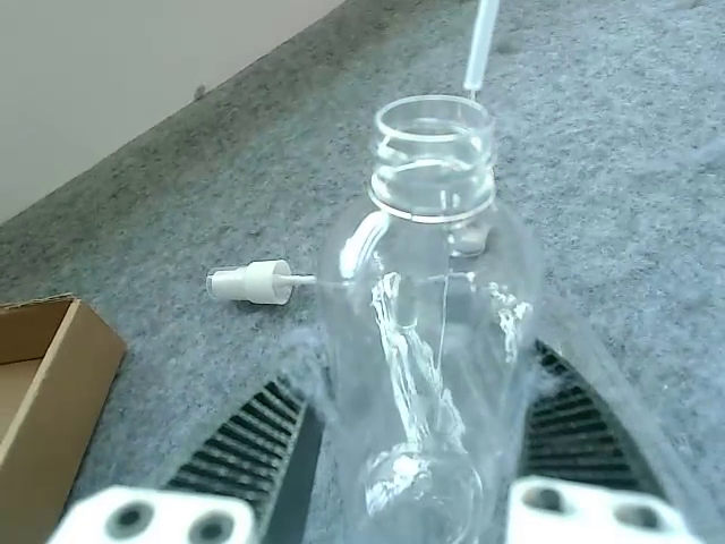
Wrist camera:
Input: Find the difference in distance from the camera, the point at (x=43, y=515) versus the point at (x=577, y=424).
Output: How much farther the point at (x=43, y=515) is than the point at (x=577, y=424) from the camera: 4.2 inches.
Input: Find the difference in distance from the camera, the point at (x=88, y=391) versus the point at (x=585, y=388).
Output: How much farther the point at (x=88, y=391) is than the point at (x=585, y=388) from the camera: 5.3 inches.
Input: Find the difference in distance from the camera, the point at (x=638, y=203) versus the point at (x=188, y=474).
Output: How much farther the point at (x=638, y=203) is than the point at (x=188, y=474) from the camera: 5.8 inches.
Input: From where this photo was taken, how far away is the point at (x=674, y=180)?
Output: The point at (x=674, y=180) lies at roughly 9.5 inches from the camera.
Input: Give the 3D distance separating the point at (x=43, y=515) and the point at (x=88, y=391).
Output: The straight-line distance between the point at (x=43, y=515) and the point at (x=88, y=391) is 2.1 inches.
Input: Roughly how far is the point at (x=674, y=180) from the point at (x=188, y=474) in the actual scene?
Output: A straight line from the point at (x=674, y=180) to the point at (x=188, y=474) would be 9.6 inches long.
